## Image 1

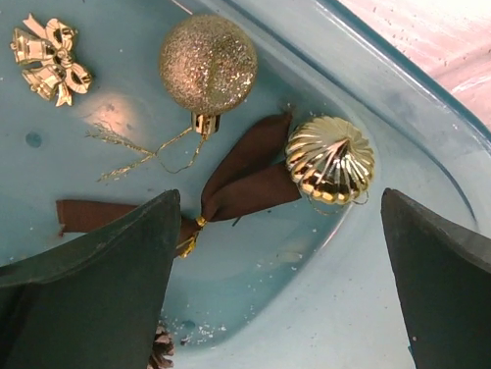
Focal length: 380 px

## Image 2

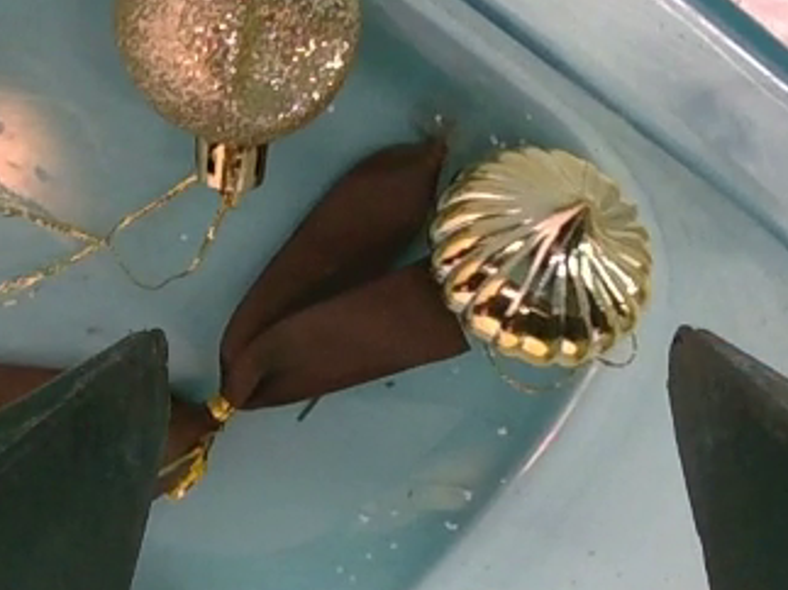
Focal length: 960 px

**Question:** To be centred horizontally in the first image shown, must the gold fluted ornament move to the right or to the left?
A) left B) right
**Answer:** A

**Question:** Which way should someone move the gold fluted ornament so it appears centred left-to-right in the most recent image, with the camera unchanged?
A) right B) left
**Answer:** B

